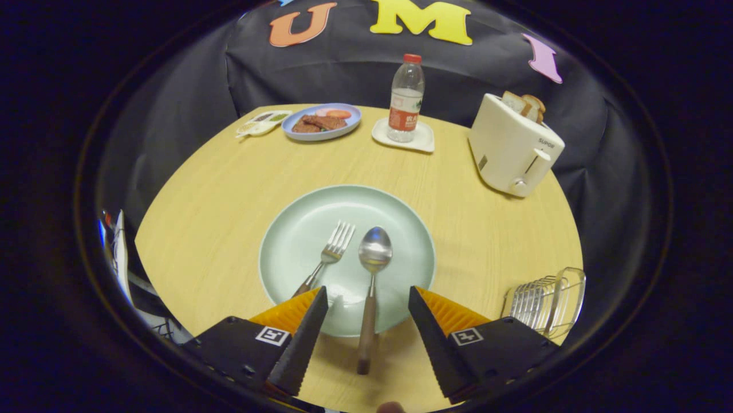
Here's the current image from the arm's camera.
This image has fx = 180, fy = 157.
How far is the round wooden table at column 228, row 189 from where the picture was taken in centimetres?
28.4 centimetres.
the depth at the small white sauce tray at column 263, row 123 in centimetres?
41.8 centimetres.
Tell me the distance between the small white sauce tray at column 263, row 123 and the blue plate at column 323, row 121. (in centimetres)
21.8 centimetres.
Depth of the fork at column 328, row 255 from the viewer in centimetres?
21.5 centimetres.
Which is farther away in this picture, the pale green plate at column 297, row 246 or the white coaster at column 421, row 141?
The white coaster.
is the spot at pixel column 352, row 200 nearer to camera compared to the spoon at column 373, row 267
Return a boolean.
False
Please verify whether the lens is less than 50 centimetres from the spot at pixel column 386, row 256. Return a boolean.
True
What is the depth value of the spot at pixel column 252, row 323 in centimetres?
6.5 centimetres.
